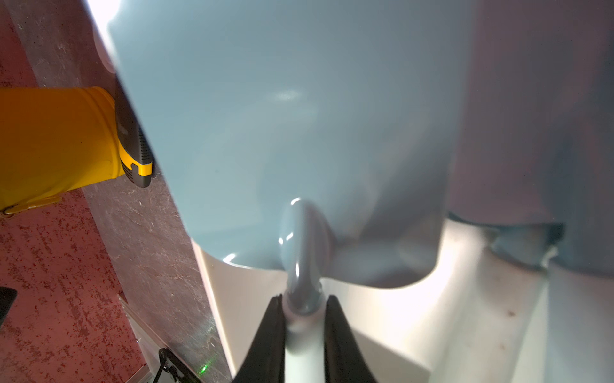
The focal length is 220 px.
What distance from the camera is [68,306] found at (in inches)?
18.98

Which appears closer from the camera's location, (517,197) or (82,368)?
(517,197)

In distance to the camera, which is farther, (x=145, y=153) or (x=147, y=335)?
(x=147, y=335)

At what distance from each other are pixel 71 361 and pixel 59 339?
7.5 centimetres

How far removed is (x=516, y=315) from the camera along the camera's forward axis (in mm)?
76

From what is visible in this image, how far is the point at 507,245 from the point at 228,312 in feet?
0.39

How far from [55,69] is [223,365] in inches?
17.56

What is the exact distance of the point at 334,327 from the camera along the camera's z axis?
7.4cm

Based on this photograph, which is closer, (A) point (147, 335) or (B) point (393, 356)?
(B) point (393, 356)

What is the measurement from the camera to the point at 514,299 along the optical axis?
0.249 feet

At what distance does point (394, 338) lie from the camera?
134 mm

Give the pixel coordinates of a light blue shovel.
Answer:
(298, 132)

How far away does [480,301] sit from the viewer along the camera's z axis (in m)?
0.08

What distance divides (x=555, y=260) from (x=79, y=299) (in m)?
0.77

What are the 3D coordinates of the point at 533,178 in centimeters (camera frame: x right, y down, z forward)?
(7.0, -0.2, 6.5)

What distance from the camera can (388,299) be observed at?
126 mm

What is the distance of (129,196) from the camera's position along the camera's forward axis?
0.968ft

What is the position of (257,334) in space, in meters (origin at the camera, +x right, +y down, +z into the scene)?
(-0.015, 0.046, 0.072)
